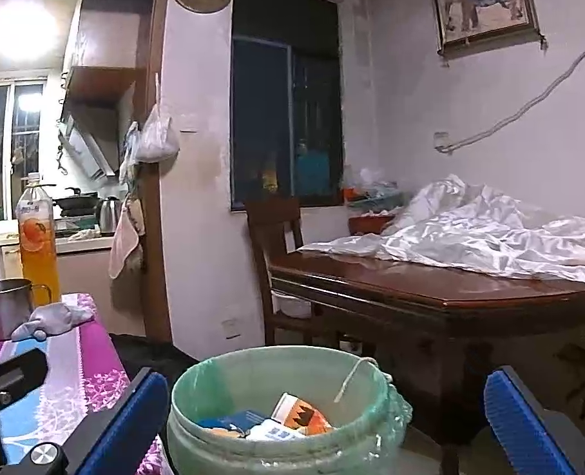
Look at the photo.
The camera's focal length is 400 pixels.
depth reading for pixel x=60, y=62	2.95 m
depth at pixel x=152, y=339	1.76 m
distance from camera to pixel x=194, y=9	1.69 m
measured distance pixel x=152, y=339 to pixel x=60, y=62	2.85 m
